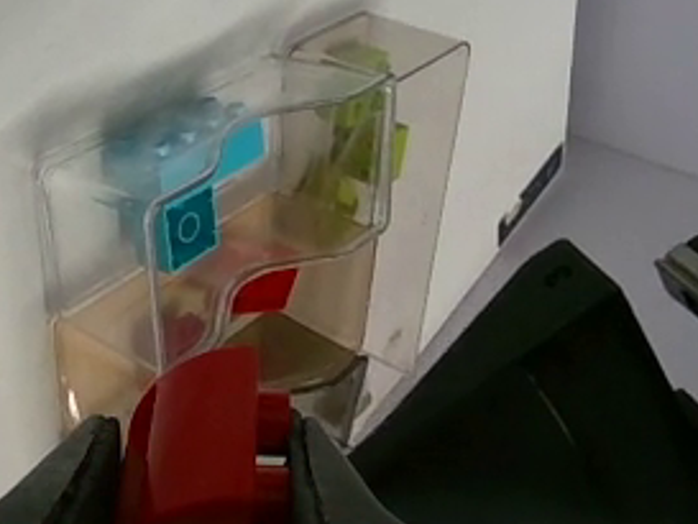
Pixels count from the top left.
Which is nearer to the camera, would you say: the spot at pixel (366, 320) or the spot at pixel (630, 65)? The spot at pixel (366, 320).
Kindly provide the distance between the spot at pixel (325, 256) and the spot at pixel (366, 320). ~8.8 centimetres.
Where along the depth axis is the spot at pixel (418, 446), counting from the camera? ~18.2 centimetres.
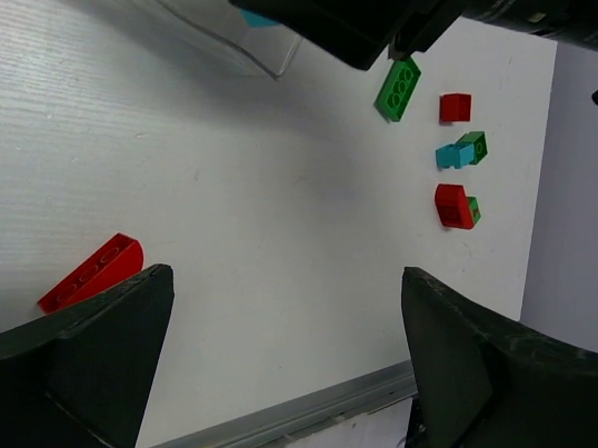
Which is nearer to the camera, would you say: the spot at pixel (379, 69) or the spot at pixel (66, 391)? The spot at pixel (66, 391).
Kindly provide the distance between the spot at pixel (379, 69) and the spot at pixel (66, 391). ~41.6 centimetres.
Where along the depth axis is the spot at pixel (327, 284), counting from the camera? ~42.4 centimetres.
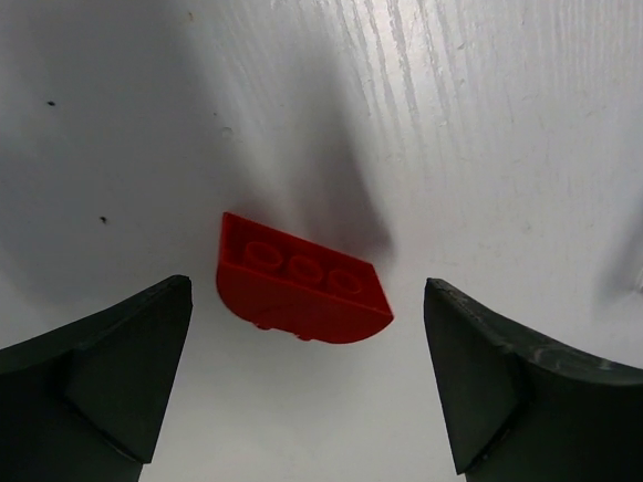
Which is nearer to the camera, would you say: the spot at pixel (537, 341) or the spot at pixel (328, 230)? The spot at pixel (537, 341).
Kindly provide the distance between the spot at pixel (32, 258) and the spot at pixel (521, 262). ~19.3 centimetres.
Where along the depth axis is the spot at pixel (480, 211), counting from the camera? ~17.0 centimetres.
